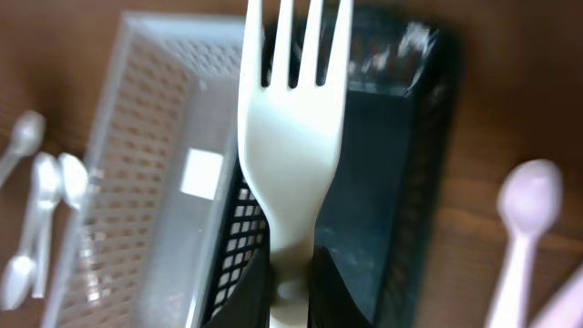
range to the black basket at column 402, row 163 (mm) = 243
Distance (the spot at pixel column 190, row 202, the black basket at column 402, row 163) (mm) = 203
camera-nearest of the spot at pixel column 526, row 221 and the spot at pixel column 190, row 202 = spot at pixel column 526, row 221
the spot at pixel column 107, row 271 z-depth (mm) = 263
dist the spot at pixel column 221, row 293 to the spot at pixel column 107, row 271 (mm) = 127
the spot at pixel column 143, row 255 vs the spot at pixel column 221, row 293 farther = spot at pixel column 143, row 255
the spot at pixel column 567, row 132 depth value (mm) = 218
